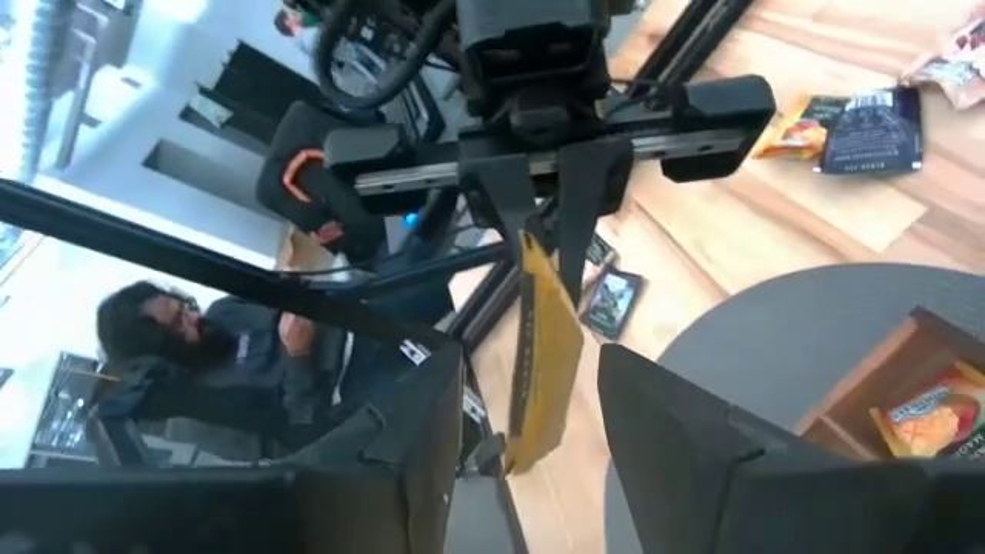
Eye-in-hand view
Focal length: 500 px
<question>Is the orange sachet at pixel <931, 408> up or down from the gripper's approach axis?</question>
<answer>down</answer>
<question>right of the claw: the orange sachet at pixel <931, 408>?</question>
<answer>yes</answer>
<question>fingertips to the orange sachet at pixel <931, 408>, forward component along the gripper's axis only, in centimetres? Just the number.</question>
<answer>13.2</answer>
